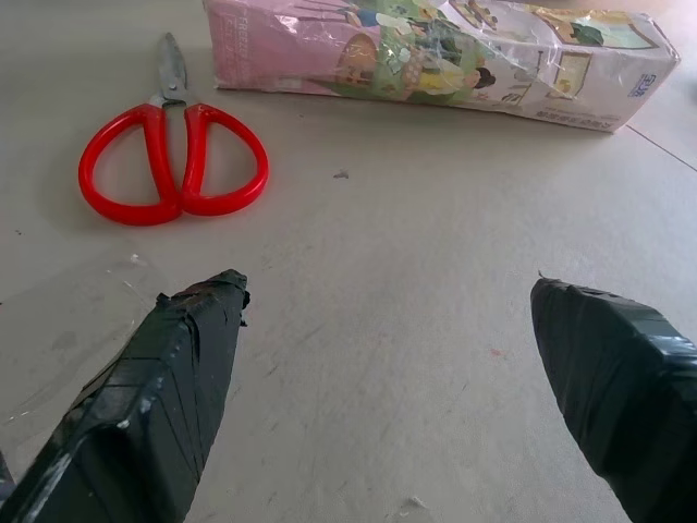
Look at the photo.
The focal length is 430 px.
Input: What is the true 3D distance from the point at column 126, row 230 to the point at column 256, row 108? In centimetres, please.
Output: Straight line: 10.9cm.
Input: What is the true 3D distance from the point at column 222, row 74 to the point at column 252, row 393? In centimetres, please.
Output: Straight line: 17.8cm.
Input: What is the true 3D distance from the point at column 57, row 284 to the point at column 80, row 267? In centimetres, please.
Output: Straight line: 1.1cm.
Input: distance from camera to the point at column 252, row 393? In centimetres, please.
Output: Approximately 16.0cm.
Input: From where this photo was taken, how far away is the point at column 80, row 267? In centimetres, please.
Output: I'd estimate 18.0cm.
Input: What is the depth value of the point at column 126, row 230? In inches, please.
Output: 7.6in.
